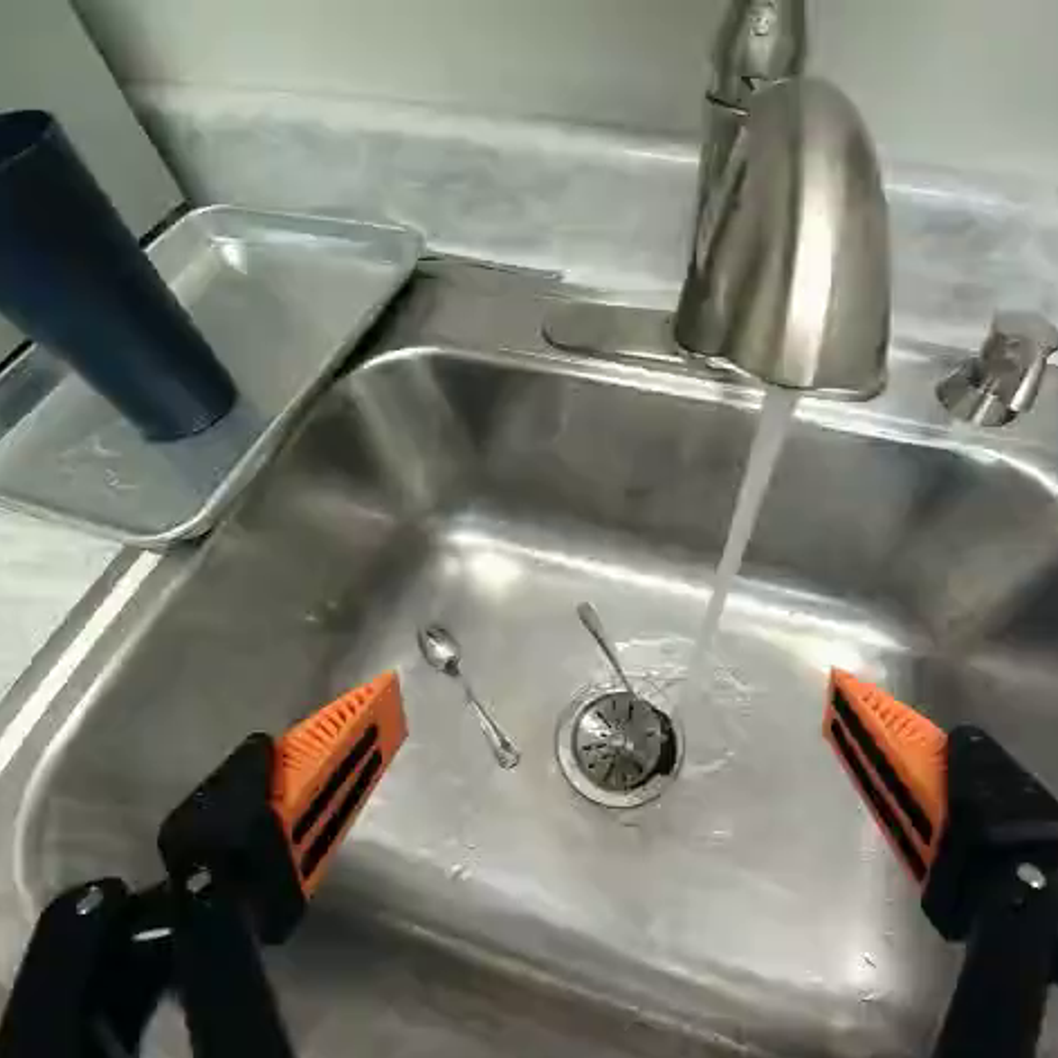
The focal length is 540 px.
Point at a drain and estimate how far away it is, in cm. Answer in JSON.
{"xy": [621, 742], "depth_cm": 47.4}
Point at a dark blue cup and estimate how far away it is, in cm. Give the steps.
Pixel: (70, 279)
Edges: (21, 332), (121, 219)
Span in pixels = √((121 − 21)² + (332 − 219)²) = 151 px
Actual span ≈ 8.0 cm
Depth = focal length × actual span ÷ span in pixels = 540 × 8.0 ÷ 151 = 28.6 cm
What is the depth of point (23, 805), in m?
0.257
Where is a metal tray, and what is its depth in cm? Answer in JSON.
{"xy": [297, 270], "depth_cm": 45.5}
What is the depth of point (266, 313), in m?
0.430
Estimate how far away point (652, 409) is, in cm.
39.6
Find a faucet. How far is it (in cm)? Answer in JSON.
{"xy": [800, 248], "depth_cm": 14.7}
